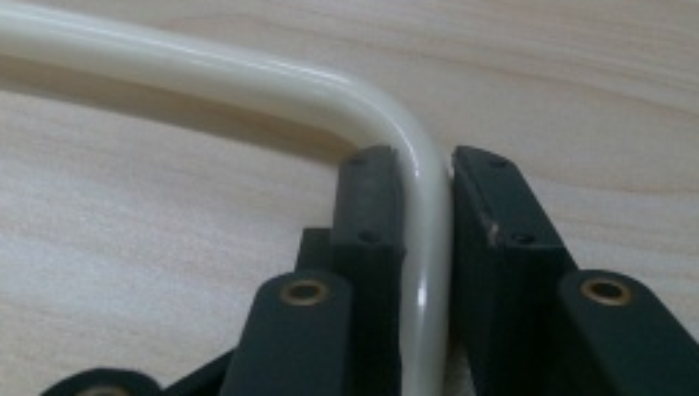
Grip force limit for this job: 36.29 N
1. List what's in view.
A glossy off-white bent rod or tube, dark gripper fingers with brass-coloured pivots, and a light wood-grain surface.
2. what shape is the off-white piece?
It's a long round bar with a smooth, rounded bend.
3. Please tell me the depth of the tube seen at (199, 67) as seen from the camera. Report lengths in inches.
4.4 inches
4. distance the tube seen at (199, 67) and the spot at (650, 28)
Report lengths in inches.
4.3 inches
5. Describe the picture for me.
A dark two-fingered gripper is positioned around a glossy cream-coloured bent bar over a pale wood-grain surface.
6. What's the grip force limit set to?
36.29 N
